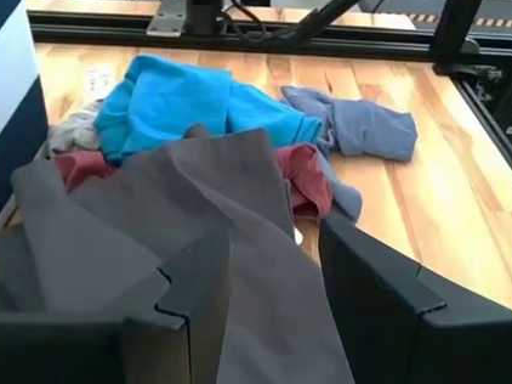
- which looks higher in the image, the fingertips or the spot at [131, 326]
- the fingertips
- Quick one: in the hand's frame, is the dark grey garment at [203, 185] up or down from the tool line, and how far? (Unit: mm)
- 48 mm down
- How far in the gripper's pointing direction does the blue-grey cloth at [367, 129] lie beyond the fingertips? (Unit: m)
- 0.321 m
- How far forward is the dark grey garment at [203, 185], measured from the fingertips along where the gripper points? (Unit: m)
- 0.154 m
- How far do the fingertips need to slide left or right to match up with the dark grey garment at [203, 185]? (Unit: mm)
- 37 mm left
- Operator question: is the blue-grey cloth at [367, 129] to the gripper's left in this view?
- no
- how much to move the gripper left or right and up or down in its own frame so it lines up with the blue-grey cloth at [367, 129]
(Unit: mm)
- 125 mm right, 50 mm down
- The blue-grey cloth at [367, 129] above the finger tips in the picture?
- yes
